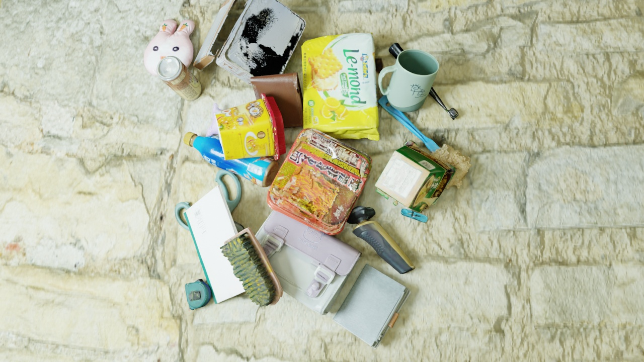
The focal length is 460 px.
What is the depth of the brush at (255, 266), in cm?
84.1
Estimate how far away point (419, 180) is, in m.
0.829
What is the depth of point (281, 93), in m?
0.966
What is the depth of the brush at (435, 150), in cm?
95.4
